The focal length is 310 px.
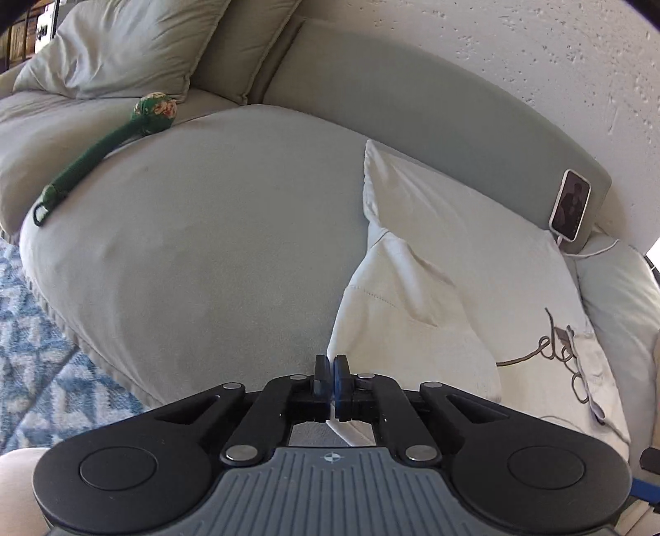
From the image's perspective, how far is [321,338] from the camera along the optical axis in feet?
0.62

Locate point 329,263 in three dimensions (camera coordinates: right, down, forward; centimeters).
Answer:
(-0.4, -2.2, 24.6)

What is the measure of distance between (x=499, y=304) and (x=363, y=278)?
0.574 ft

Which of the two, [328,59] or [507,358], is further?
[328,59]

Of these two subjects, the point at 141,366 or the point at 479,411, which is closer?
the point at 479,411

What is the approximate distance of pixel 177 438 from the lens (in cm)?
6.0

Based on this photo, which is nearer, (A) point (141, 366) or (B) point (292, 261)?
(A) point (141, 366)

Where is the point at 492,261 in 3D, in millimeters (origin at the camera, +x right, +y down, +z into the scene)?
(213, -39, 372)

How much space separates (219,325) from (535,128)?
70.7 cm

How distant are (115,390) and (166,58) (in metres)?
0.65

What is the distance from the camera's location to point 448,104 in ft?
1.74

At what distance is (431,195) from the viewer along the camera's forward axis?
0.45 meters

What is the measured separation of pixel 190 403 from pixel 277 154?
380 millimetres

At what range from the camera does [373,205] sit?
13.20 inches

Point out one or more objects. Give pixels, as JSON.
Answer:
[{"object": "cream cotton T-shirt", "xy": [433, 264]}]

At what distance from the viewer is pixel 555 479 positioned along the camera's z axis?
4.2 cm

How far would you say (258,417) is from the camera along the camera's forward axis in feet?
0.24

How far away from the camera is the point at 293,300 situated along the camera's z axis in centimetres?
20.6
